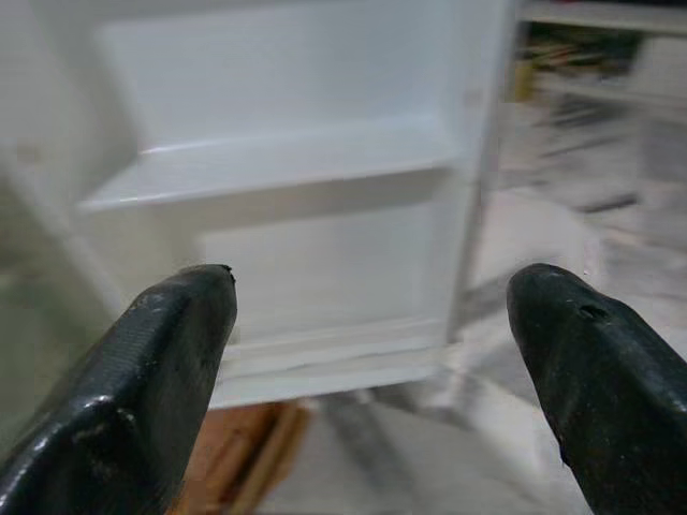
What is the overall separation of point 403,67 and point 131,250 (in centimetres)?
30.7

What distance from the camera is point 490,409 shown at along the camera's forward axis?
2.863 ft

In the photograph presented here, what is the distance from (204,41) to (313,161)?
0.422 ft

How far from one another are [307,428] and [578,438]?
864 millimetres

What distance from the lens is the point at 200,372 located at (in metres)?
0.081

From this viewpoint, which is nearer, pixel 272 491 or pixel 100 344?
pixel 100 344

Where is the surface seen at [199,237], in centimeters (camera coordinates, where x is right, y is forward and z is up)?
(-15.9, 47.1, 2.0)

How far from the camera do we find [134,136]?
0.386 meters

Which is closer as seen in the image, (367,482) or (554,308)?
(554,308)

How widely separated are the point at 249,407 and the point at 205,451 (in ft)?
0.398

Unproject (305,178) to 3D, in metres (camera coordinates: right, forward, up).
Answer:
(-0.037, 0.387, 0.069)

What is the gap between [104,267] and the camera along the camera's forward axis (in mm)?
411

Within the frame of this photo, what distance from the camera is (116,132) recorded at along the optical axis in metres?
0.377

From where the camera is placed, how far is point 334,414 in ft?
2.906

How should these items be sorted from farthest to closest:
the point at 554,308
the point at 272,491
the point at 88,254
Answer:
the point at 272,491, the point at 88,254, the point at 554,308

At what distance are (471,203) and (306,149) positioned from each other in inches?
6.28

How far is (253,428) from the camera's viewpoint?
788 millimetres

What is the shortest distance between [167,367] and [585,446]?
69 mm

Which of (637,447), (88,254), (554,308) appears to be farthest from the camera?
(88,254)

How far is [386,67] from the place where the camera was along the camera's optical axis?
0.372 metres

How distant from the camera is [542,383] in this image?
0.287 ft

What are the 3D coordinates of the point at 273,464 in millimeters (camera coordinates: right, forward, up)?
(-139, 818, -388)
